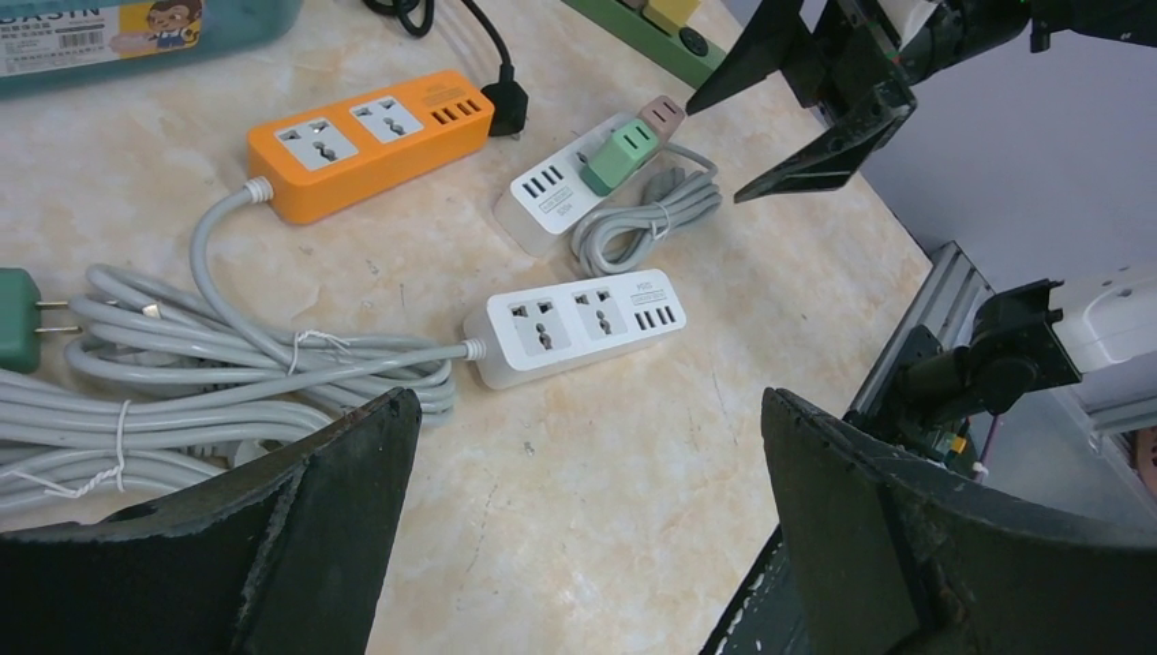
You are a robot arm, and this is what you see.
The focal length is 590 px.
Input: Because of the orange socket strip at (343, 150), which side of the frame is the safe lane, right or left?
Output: right
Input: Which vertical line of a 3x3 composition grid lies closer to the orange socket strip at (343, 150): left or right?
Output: left
